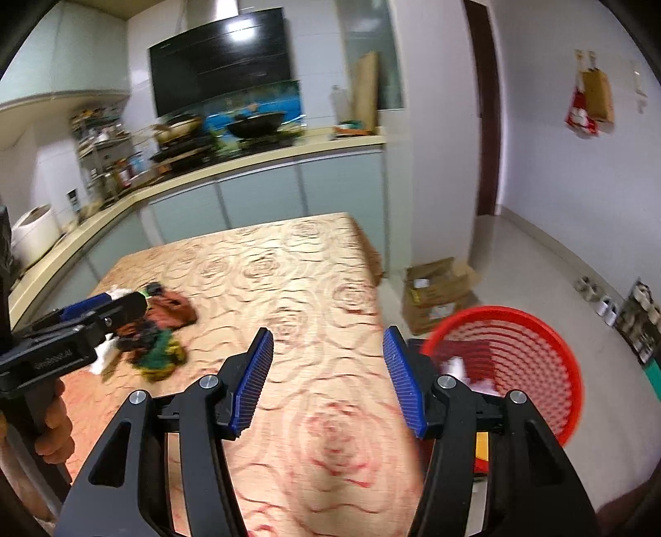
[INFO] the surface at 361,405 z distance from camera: 20.1 centimetres.
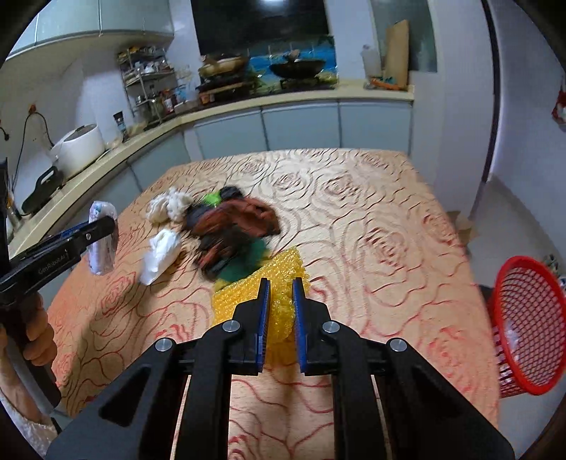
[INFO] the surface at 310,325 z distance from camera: 7.9 centimetres.
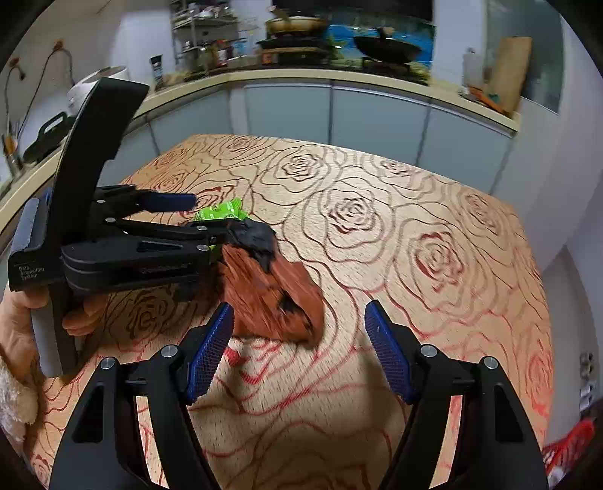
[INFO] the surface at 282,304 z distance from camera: 12.3 centimetres.
